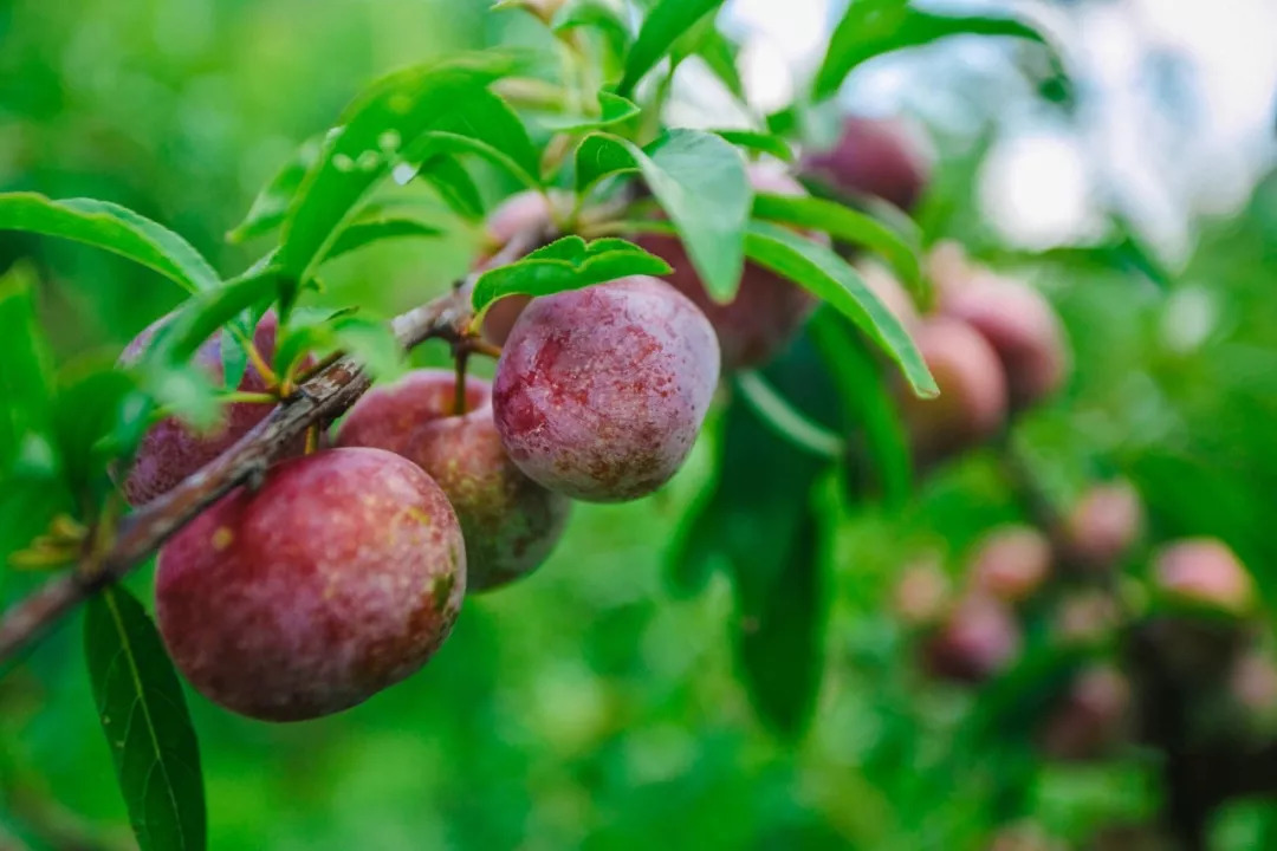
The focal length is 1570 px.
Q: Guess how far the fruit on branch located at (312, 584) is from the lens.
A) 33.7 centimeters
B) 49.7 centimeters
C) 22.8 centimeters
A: C)
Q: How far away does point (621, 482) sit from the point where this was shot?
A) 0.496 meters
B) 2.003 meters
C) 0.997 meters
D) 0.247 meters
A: D)
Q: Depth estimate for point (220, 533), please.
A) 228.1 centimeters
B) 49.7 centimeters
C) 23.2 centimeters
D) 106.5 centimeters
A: C)
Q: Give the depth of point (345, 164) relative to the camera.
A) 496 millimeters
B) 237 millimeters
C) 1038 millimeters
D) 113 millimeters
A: B)
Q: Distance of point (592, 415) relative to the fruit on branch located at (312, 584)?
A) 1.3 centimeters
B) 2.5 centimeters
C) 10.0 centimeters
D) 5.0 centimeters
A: D)
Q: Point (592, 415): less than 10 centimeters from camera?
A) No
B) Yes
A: A)
